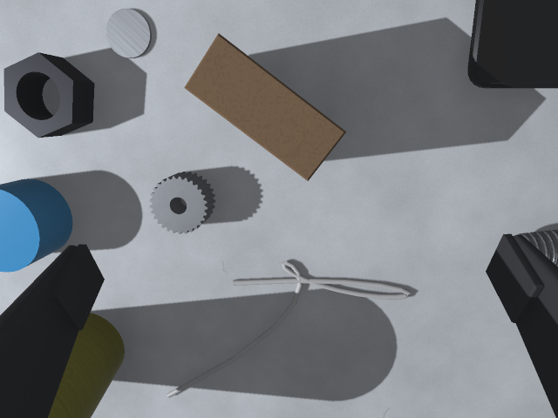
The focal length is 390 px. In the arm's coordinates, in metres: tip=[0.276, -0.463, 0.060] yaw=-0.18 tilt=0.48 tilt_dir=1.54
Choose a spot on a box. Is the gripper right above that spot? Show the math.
Box: pixel (263, 108)
Where the gripper would land: (306, 180)
Gap right in the image: about -0.014 m
Gap up in the image: about 0.040 m
Image right, in the arm's axes = (cos(yaw), sin(yaw)) = (cos(-0.18), sin(-0.18)) = (0.984, -0.179)
Image up, in the arm's axes = (-sin(yaw), cos(yaw)) = (0.179, 0.984)
Move = gap right * image right + gap up * image up = -0.014 * (0.984, -0.179) + 0.040 * (0.179, 0.984) = (-0.007, 0.042) m
Target = tip + move = (0.276, -0.463) + (-0.007, 0.042) = (0.269, -0.421) m
Length of the move = sqrt((-0.007)^2 + 0.042^2) = 0.043 m
Lined up (within 0.02 m)? 0.043 >= 0.02, so no
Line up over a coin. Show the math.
Coin: pixel (128, 33)
Where the gripper would land: (306, 180)
Gap right in the image: about -0.095 m
Gap up in the image: about 0.083 m
Image right, in the arm's axes = (cos(yaw), sin(yaw)) = (cos(-0.18), sin(-0.18)) = (0.984, -0.179)
Image up, in the arm's axes = (-sin(yaw), cos(yaw)) = (0.179, 0.984)
Move = gap right * image right + gap up * image up = -0.095 * (0.984, -0.179) + 0.083 * (0.179, 0.984) = (-0.079, 0.099) m
Target = tip + move = (0.276, -0.463) + (-0.079, 0.099) = (0.197, -0.364) m
Length of the move = sqrt((-0.079)^2 + 0.099^2) = 0.127 m
Lined up before moving (within 0.02 m)? 0.127 >= 0.02, so no
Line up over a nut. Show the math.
Nut: pixel (30, 95)
Where the gripper would land: (306, 180)
Gap right in the image: about -0.153 m
Gap up in the image: about 0.052 m
Image right, in the arm's axes = (cos(yaw), sin(yaw)) = (cos(-0.18), sin(-0.18)) = (0.984, -0.179)
Image up, in the arm's axes = (-sin(yaw), cos(yaw)) = (0.179, 0.984)
Move = gap right * image right + gap up * image up = -0.153 * (0.984, -0.179) + 0.052 * (0.179, 0.984) = (-0.141, 0.079) m
Target = tip + move = (0.276, -0.463) + (-0.141, 0.079) = (0.135, -0.384) m
Length of the move = sqrt((-0.141)^2 + 0.079^2) = 0.162 m
Lined up before moving (within 0.02 m)? 0.162 >= 0.02, so no
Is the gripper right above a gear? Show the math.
Gear: pixel (175, 208)
Where the gripper would land: (306, 180)
Gap right in the image: about -0.075 m
Gap up in the image: about -0.014 m
Image right, in the arm's axes = (cos(yaw), sin(yaw)) = (cos(-0.18), sin(-0.18)) = (0.984, -0.179)
Image up, in the arm's axes = (-sin(yaw), cos(yaw)) = (0.179, 0.984)
Move = gap right * image right + gap up * image up = -0.075 * (0.984, -0.179) + (-0.014) * (0.179, 0.984) = (-0.076, 0.000) m
Target = tip + move = (0.276, -0.463) + (-0.076, 0.000) = (0.200, -0.463) m
Length of the move = sqrt((-0.076)^2 + 0.000^2) = 0.076 m
Lined up (within 0.02 m)? 0.076 >= 0.02, so no
